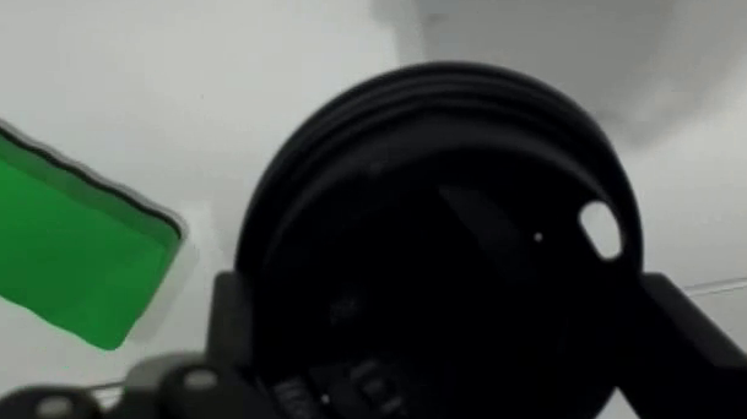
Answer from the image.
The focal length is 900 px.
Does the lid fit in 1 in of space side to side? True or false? false
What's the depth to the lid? 6.5 in.
